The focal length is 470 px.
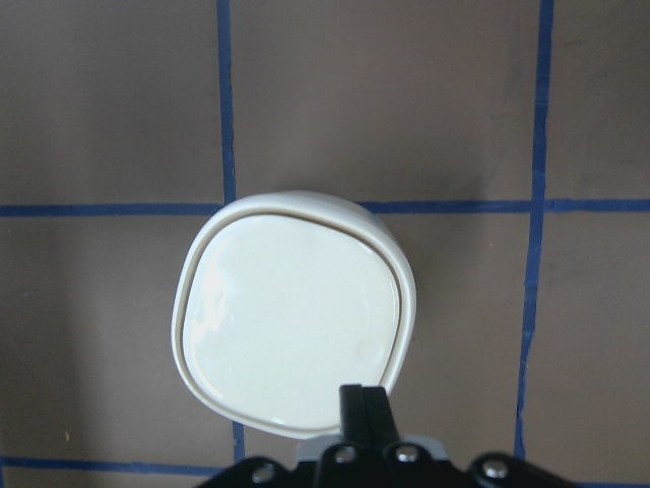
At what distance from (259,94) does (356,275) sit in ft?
0.64

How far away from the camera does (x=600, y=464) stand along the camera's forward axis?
15.63 inches

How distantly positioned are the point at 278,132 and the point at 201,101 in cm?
6.6

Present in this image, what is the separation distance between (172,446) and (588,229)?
1.324 ft

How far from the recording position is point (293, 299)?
247mm

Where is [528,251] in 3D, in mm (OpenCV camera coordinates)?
(157, 9, 372)

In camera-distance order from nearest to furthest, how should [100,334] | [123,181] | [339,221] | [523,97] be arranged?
1. [339,221]
2. [523,97]
3. [123,181]
4. [100,334]

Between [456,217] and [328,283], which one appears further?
[456,217]

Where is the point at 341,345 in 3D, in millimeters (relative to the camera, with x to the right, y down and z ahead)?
(6, 56, 250)

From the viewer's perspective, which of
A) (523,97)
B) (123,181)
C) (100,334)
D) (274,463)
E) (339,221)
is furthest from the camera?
(100,334)

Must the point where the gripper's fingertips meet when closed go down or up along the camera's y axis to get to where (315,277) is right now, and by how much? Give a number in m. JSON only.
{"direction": "up", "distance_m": 0.041}

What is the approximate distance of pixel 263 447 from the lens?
1.389 ft

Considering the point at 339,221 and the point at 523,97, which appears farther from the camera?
the point at 523,97

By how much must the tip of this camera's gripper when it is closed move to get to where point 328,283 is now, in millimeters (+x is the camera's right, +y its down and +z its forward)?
(-12, -38, 85)

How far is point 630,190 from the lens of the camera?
1.176 ft

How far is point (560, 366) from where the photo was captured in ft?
1.27

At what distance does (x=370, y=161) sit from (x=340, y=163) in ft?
0.08

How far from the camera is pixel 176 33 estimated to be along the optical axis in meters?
0.36

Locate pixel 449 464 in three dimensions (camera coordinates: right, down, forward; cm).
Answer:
(3.0, 5.6, 11.7)

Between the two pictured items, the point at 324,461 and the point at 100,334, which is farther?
the point at 100,334

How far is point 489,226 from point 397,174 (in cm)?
8.3

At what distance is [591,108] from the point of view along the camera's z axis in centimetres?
35.1

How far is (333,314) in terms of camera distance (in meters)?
0.25

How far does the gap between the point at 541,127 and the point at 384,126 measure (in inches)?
4.68

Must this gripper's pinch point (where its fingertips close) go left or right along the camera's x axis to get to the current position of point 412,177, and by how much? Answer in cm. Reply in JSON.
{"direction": "right", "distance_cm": 5.4}

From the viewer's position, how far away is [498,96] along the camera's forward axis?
0.35 meters

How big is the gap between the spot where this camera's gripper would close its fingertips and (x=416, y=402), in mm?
261
